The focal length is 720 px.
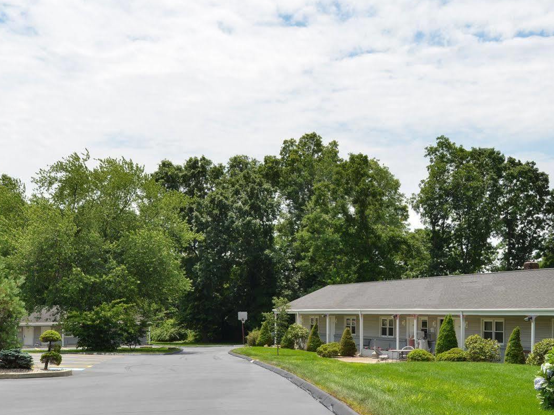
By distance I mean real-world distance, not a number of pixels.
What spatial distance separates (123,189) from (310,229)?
54.4 feet

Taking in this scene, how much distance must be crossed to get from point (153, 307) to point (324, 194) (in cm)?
1883

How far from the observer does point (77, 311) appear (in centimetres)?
5037

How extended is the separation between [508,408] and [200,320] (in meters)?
61.4

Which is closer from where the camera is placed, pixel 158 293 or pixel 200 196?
pixel 158 293

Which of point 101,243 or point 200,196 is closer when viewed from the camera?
point 101,243

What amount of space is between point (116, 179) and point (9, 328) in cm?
3147

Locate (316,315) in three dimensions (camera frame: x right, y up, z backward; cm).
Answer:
(291, -775, -5245)

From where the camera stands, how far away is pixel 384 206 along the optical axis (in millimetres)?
66550

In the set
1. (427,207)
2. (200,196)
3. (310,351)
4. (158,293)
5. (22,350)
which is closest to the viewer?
(22,350)

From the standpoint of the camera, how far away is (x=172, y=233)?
2401 inches

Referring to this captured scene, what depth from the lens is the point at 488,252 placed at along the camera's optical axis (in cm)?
6749

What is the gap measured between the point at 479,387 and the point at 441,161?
53900 mm

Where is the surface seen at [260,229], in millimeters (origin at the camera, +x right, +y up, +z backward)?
(-1408, -2026, -68817)

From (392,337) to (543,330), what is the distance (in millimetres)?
13125

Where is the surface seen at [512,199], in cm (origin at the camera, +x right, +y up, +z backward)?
(2295, 76, -6843)

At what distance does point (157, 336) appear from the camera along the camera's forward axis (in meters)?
77.3

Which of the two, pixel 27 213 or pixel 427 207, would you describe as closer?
pixel 27 213

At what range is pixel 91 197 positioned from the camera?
56.7 m

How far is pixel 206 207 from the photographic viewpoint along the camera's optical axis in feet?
232

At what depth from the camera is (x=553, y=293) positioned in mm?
30449

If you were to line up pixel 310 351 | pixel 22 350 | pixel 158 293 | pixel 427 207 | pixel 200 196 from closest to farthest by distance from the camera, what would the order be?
pixel 22 350
pixel 310 351
pixel 158 293
pixel 427 207
pixel 200 196

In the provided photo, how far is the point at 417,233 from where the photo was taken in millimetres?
67909
